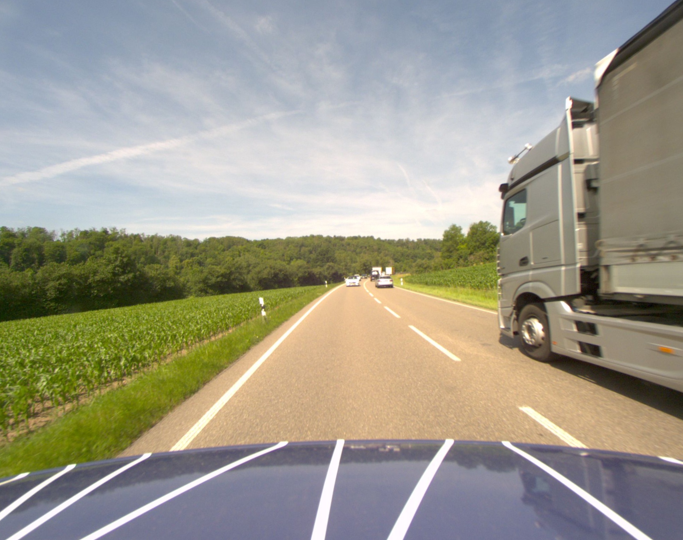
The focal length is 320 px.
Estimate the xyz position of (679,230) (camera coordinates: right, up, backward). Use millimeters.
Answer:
(3133, 366, -3007)

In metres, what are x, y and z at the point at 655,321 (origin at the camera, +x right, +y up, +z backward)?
(3.15, -0.52, -3.22)

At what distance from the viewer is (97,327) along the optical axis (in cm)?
1926

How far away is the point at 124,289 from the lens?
206ft

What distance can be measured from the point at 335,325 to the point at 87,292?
66055mm

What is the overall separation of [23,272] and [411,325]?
219 feet

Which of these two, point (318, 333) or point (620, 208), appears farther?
point (318, 333)

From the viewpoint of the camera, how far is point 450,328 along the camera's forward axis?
31.3 ft

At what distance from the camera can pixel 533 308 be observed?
11.3 meters

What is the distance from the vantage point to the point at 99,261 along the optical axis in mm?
59300

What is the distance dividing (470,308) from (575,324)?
10.5 meters

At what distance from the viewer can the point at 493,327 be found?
9.53m

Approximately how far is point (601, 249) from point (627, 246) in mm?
324

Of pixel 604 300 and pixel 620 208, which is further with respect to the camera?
pixel 604 300

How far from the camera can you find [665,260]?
124 inches

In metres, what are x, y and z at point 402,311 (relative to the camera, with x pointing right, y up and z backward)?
(2.61, -1.83, -13.86)

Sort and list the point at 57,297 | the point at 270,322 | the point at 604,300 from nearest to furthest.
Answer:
the point at 604,300 → the point at 270,322 → the point at 57,297

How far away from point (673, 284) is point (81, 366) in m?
10.7

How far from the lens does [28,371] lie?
869cm

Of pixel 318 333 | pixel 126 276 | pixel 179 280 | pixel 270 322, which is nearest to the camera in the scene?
pixel 318 333

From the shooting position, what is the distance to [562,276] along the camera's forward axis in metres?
4.62

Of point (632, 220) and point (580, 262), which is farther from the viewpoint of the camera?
point (580, 262)

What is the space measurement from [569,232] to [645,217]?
3.71 feet
